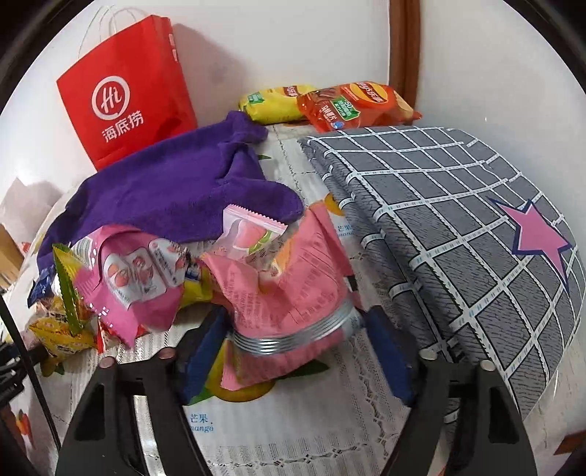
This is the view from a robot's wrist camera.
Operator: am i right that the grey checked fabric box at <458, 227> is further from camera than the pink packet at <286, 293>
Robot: Yep.
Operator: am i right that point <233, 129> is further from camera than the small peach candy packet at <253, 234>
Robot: Yep.
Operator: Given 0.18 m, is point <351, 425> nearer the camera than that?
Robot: Yep.
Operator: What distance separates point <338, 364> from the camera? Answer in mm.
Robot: 113 mm.
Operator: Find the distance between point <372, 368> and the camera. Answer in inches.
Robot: 4.3 in.
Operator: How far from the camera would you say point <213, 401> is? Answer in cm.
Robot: 10.2 cm.
